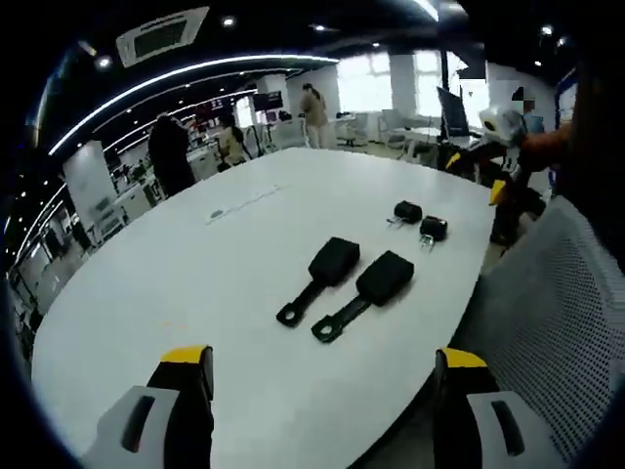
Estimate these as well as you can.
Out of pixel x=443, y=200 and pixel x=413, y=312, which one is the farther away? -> Seen from the camera, of pixel x=443, y=200 and pixel x=413, y=312 the further one is pixel x=443, y=200.
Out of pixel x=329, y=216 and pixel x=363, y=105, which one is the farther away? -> Seen from the camera, of pixel x=329, y=216 and pixel x=363, y=105 the further one is pixel x=363, y=105.
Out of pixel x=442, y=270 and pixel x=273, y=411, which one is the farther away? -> Seen from the camera, of pixel x=442, y=270 and pixel x=273, y=411 the further one is pixel x=442, y=270.
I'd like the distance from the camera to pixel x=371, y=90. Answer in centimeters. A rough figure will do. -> Looking through the camera, pixel x=371, y=90 is about 342 cm away.
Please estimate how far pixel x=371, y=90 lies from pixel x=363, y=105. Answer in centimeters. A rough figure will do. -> From pixel x=371, y=90 to pixel x=363, y=105 it is 42 cm.
